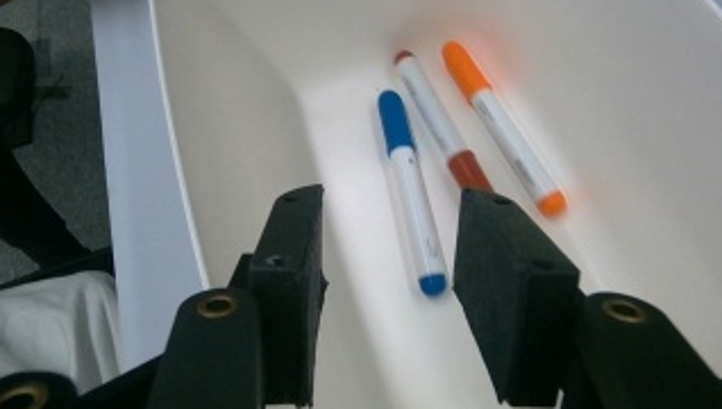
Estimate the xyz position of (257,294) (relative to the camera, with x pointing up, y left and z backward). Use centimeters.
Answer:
(-1.3, 1.6, -7.4)

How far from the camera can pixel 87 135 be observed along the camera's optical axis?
1.191m

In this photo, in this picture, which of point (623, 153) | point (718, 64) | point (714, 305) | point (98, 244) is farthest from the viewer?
point (98, 244)

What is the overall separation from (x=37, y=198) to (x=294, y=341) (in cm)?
52.4

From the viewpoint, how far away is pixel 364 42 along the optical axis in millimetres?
319

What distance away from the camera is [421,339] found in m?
0.268

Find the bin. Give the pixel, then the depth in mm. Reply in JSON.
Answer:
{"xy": [225, 87], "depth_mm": 257}

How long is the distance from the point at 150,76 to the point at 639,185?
0.329 meters

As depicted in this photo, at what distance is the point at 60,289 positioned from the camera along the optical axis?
0.399 metres

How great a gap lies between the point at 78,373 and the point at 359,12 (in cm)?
32.0

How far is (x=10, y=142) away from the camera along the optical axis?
3.865 feet

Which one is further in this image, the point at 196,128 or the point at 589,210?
the point at 589,210

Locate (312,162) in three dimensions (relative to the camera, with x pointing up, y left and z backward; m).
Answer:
(0.027, 0.032, -0.315)

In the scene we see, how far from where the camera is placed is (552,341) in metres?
0.078

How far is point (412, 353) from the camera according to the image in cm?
26.6

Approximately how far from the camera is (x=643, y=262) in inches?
9.84

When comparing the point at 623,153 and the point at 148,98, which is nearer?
the point at 623,153

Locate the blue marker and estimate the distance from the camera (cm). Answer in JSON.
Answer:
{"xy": [409, 189], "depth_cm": 28.8}

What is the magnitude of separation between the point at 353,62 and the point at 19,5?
61.33 inches
